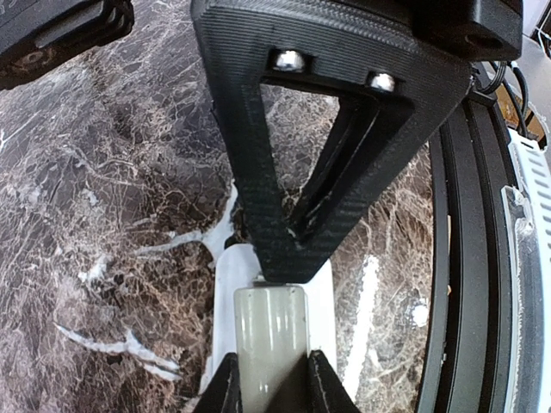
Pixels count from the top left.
<question>From this vantage point, how far off is the spot at 348,348 in centimeters?</question>
<answer>11.9</answer>
<question>Given the spot at 92,39 and the spot at 83,393, return the one farther from the camera.</question>
<answer>spot at 83,393</answer>
<question>What's the straight distance from the spot at 506,292 over to the spot at 348,348 in centimeters?</question>
<answer>10.3</answer>
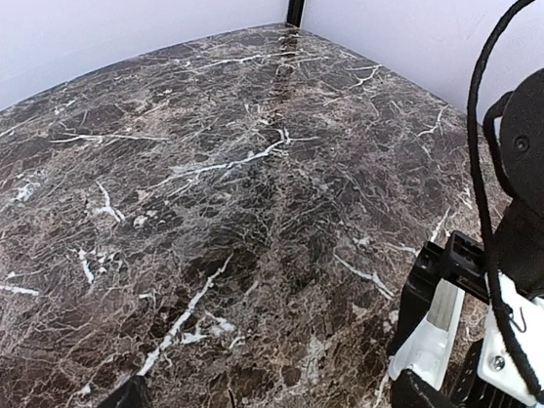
<question>From this vantage point, how far off is the spot at 429,63 in centimeters?</question>
<answer>66.9</answer>
<question>Given the spot at 123,108 and the spot at 65,372, return the one farther from the camera.</question>
<answer>spot at 123,108</answer>
<question>What's the straight distance from the spot at 429,63 over to the spot at 434,187 in centimeters?</question>
<answer>42.5</answer>
